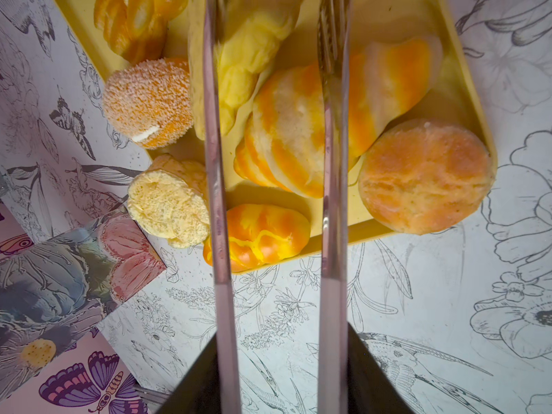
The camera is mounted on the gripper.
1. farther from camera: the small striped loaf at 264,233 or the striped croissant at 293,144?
small striped loaf
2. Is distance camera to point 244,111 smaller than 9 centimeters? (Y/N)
N
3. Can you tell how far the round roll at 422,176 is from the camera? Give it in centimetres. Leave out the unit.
12.1
